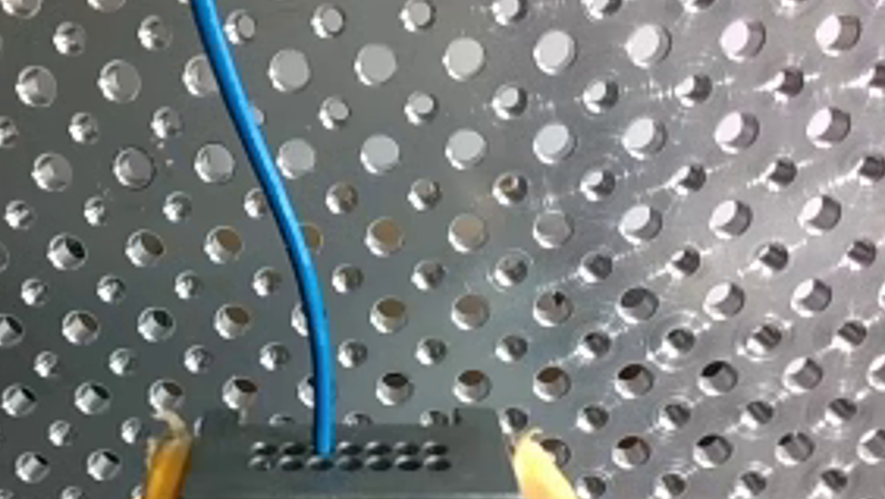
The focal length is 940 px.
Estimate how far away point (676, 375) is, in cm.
23.7
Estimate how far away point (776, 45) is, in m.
0.208
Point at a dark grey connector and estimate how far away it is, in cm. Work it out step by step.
Pixel: (349, 475)
Edge pixels: (180, 494), (515, 489)
Apparent span = sqrt((515 - 180)^2 + (494 - 489)^2) = 335 px
Actual span: about 4.1 cm
Distance = focal length * actual span / apparent span = 940 * 4.1 / 335 = 11.5 cm
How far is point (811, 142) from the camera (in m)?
0.215
